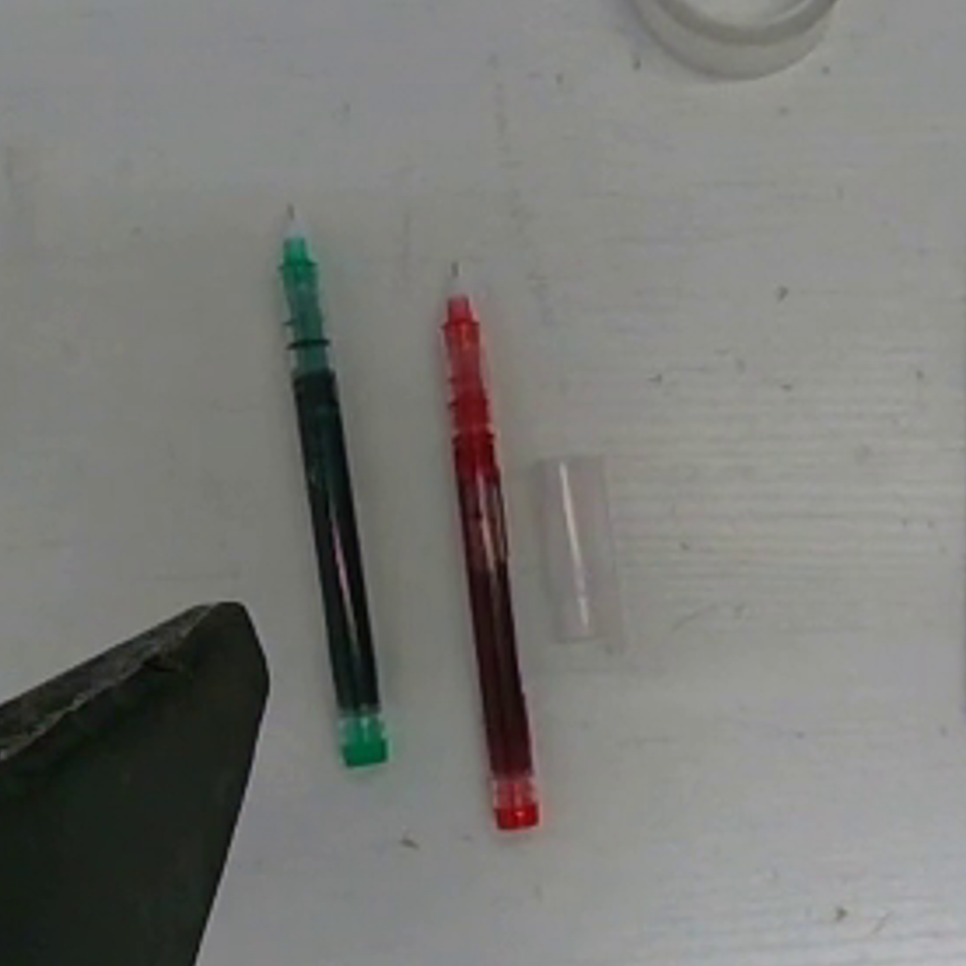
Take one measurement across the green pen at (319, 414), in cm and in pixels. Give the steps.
Physical size: about 12.3 cm
Edge pixels: (292, 211), (366, 763)
Size in pixels = sqrt((366 - 292)^2 + (763 - 211)^2) = 557 px
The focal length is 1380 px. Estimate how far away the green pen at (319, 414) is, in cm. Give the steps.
Distance = focal length * physical size / size in pixels = 1380 * 12.3 / 557 = 30.5 cm
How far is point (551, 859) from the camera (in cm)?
29.6
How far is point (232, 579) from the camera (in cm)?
29.9
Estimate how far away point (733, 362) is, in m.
0.308
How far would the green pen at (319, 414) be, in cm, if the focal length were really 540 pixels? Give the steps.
Distance = focal length * physical size / size in pixels = 540 * 12.3 / 557 = 11.9 cm
